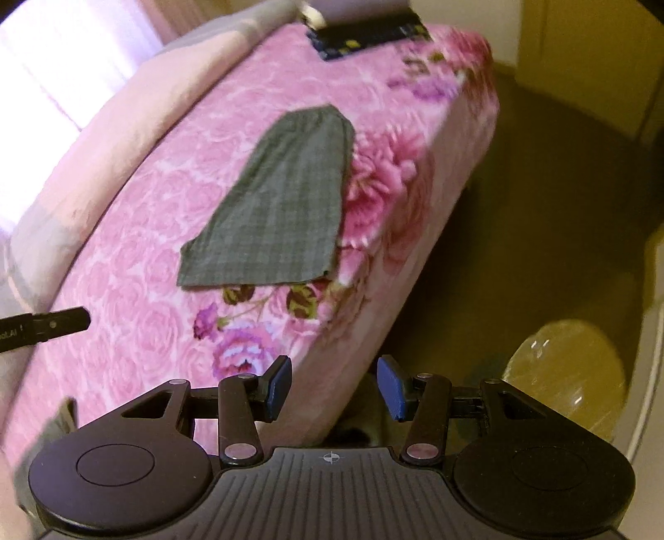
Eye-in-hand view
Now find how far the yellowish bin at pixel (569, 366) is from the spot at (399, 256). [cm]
37.1

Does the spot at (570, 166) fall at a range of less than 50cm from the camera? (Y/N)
N.

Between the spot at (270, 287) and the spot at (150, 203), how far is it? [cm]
46.0

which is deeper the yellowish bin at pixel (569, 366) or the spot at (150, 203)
spot at (150, 203)

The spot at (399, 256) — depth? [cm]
54.3

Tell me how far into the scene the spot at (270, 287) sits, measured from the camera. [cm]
45.0

